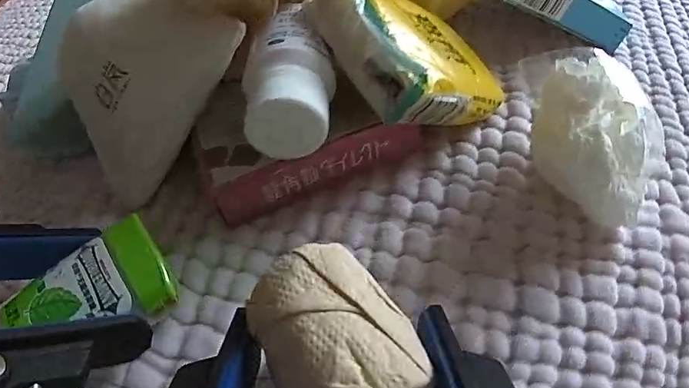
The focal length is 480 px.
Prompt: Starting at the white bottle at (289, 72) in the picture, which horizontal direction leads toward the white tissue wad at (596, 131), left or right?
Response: right

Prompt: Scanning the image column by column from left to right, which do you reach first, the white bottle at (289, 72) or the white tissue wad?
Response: the white bottle

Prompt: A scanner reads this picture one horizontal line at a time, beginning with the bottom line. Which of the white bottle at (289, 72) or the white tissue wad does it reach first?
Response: the white tissue wad

